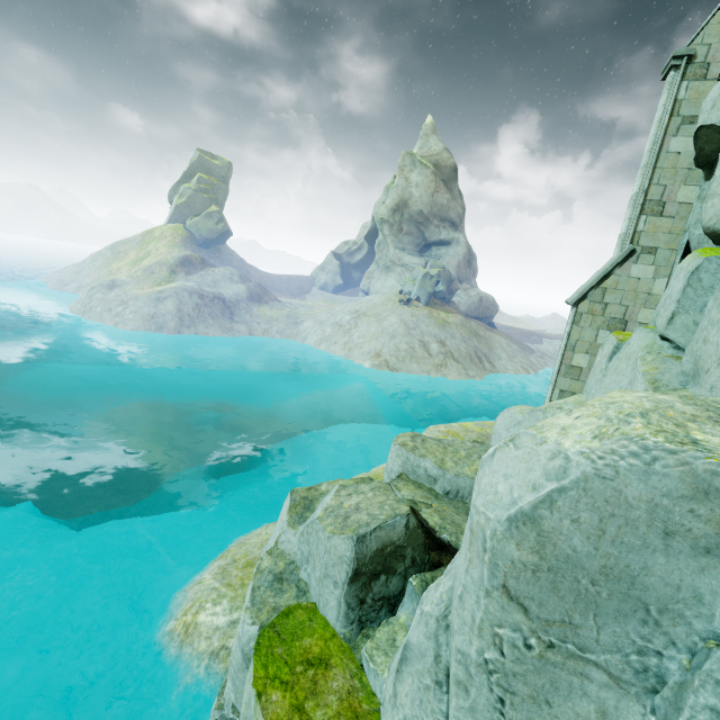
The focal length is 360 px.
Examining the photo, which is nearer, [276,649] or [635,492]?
[635,492]

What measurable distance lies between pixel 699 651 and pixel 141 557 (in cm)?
1301

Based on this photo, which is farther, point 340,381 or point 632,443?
point 340,381

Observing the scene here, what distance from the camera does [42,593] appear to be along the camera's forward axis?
9.48 m

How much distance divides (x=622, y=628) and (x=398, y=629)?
419cm

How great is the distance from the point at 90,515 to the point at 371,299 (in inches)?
1384

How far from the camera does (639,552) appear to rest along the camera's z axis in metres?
2.73

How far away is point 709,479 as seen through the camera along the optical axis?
258 centimetres

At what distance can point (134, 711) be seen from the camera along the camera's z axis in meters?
7.57

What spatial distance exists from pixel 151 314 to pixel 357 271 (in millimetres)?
41362

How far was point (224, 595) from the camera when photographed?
9.39 m

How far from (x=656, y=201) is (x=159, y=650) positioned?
17.1m

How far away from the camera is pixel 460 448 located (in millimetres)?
10641

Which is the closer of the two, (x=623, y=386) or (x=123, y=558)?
(x=623, y=386)

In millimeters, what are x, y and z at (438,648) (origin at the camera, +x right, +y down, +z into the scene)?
(942, 3476, 4336)

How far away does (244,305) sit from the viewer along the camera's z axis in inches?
1811

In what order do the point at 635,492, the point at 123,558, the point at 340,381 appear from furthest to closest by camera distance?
the point at 340,381 > the point at 123,558 > the point at 635,492

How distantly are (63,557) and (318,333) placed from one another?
110 ft

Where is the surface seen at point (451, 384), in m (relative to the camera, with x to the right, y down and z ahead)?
(9.29, 2.45, 36.47)

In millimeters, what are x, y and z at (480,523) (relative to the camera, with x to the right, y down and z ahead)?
(1098, 1486, 3268)

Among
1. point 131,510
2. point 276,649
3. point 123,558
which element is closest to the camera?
point 276,649

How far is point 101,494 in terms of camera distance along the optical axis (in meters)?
22.4

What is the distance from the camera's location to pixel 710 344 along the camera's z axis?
594cm
